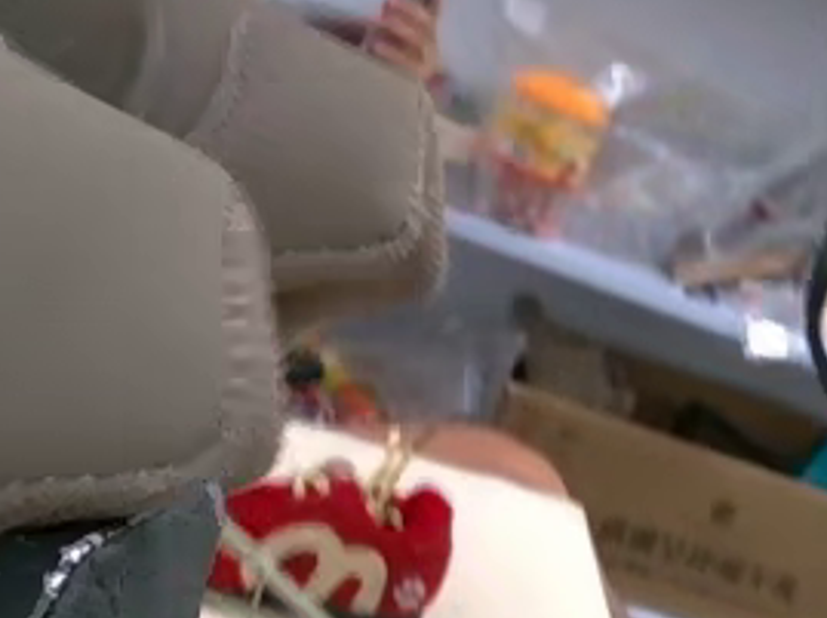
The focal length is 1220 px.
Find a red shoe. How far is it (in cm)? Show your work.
Pixel: (370, 548)
Endpoints: (305, 474), (431, 601)
Span in pixels = √((431 − 305)² + (601 − 474)²) = 179 px
True span ≈ 8.6 cm
Distance from the camera = focal length × true span / span in pixels = 1220 × 8.6 / 179 = 58.6 cm
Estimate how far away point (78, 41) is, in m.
0.14
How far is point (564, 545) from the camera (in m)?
0.74
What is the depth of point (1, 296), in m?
0.08
